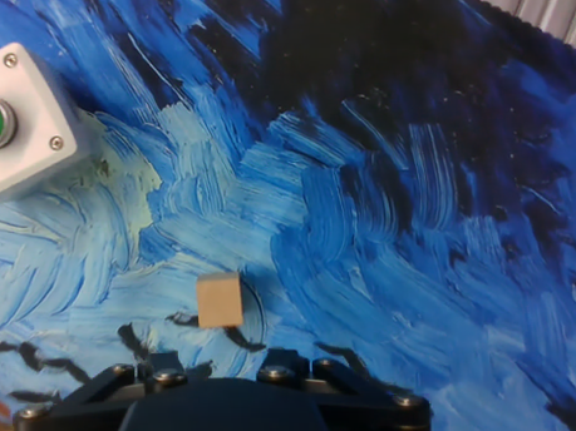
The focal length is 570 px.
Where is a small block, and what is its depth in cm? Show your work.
Location: (218, 288)
Endpoints: (217, 273), (221, 326)
Apparent size = √((221 − 217)² + (326 − 273)²) = 53 px
Physical size ≈ 3.4 cm
Distance from the camera = focal length × physical size / apparent size = 570 × 3.4 / 53 = 36.6 cm
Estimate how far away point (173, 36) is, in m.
0.384
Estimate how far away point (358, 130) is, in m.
0.389
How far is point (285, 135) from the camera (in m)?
0.387
